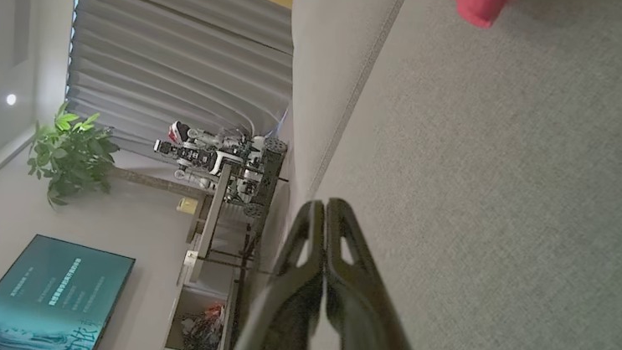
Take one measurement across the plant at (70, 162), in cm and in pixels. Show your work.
Actual span ~ 76.5 cm
Edges: (60, 205), (81, 121)
Apparent span = sqrt((81 - 60)**2 + (205 - 121)**2) = 87 px
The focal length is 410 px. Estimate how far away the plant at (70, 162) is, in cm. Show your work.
Depth = focal length * actual span / apparent span = 410 * 76.5 / 87 = 360.5 cm
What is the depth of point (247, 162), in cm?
332.3
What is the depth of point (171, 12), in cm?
378.0
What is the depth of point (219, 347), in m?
2.607
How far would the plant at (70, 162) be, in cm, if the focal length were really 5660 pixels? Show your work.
Depth = focal length * actual span / apparent span = 5660 * 76.5 / 87 = 4976.9 cm
